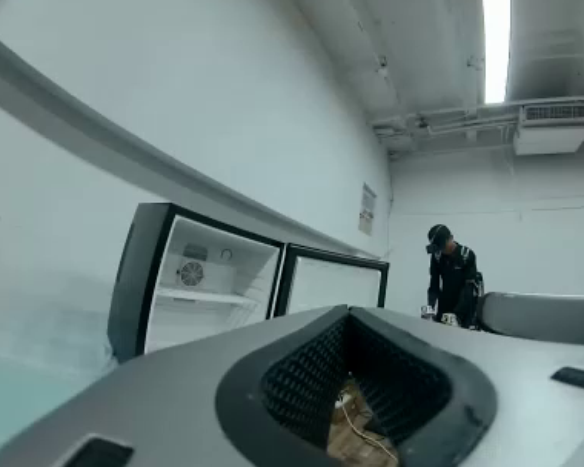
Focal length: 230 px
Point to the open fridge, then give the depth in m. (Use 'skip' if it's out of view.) (208, 278), 0.9 m
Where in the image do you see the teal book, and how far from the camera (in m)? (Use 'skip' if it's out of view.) skip
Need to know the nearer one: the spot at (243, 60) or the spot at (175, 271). The spot at (175, 271)
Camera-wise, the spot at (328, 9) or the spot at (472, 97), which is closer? The spot at (328, 9)
